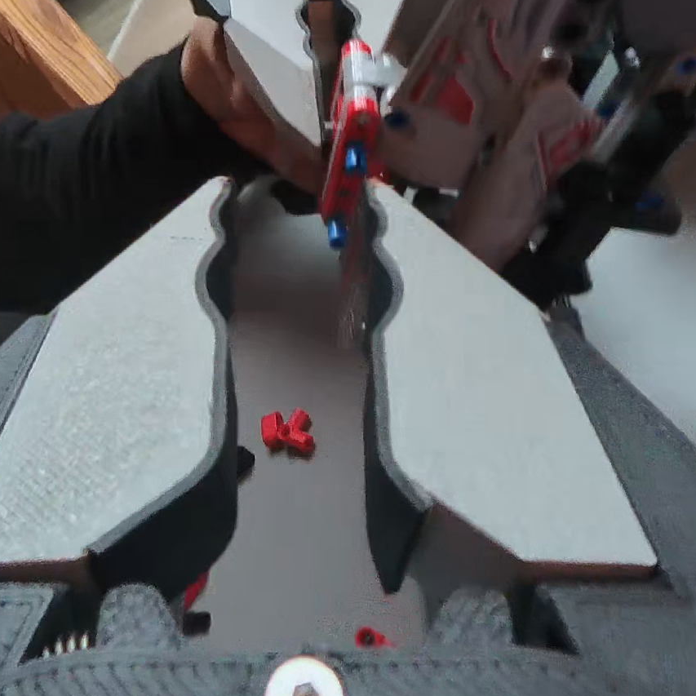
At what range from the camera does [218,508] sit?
0.075 m

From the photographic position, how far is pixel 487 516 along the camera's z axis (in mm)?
72

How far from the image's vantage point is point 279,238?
39.3cm

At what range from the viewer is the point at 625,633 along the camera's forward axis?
0.064m

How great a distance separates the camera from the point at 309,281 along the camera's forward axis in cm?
35.8

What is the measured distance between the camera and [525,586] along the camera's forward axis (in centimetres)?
6.8

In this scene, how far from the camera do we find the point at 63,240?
421 mm

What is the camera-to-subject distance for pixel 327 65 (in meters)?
0.244

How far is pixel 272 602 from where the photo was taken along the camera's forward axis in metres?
0.266
